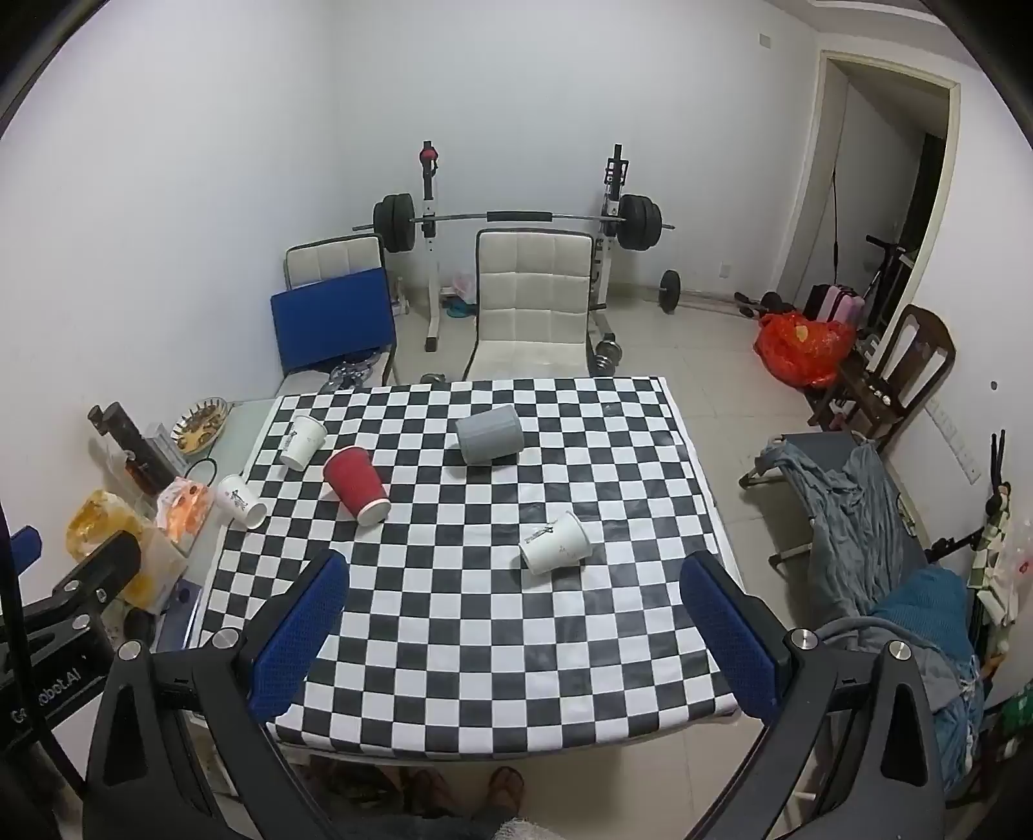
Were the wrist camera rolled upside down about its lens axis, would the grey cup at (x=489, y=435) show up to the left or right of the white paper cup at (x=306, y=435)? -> left
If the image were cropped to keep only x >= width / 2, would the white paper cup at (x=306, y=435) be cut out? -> yes
